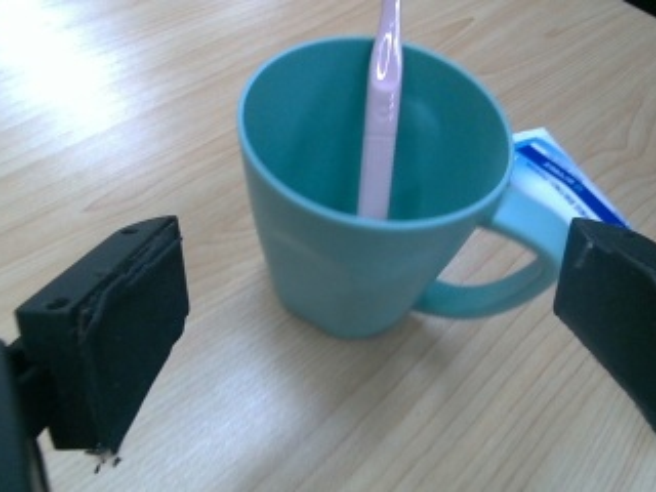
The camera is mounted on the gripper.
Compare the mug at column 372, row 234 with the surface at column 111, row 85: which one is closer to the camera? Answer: The mug at column 372, row 234
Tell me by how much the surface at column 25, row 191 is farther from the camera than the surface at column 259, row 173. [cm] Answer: 11.1 cm
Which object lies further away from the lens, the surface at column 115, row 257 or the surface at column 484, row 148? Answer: The surface at column 484, row 148
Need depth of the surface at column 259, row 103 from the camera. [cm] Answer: 15.1 cm
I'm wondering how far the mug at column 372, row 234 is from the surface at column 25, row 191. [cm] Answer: 20.7 cm
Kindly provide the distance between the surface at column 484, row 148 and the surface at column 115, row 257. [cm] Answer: 12.6 cm
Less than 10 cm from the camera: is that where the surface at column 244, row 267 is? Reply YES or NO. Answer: NO
